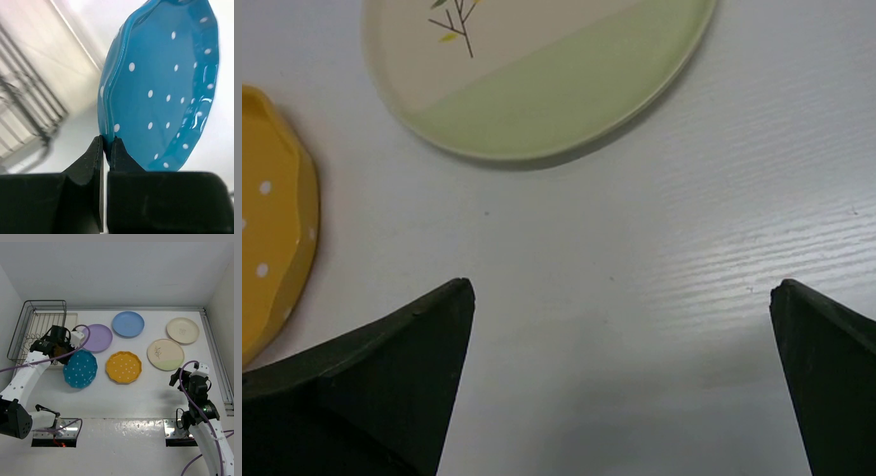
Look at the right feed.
How far is the orange dotted plate at pixel <253, 226> beyond where the jaws currently end, along the gripper axis (mm)? No need to be exact. Don't use digits. One hundred four millimetres
which way to nudge the arm for the orange dotted plate at pixel <253, 226>, left or right Left
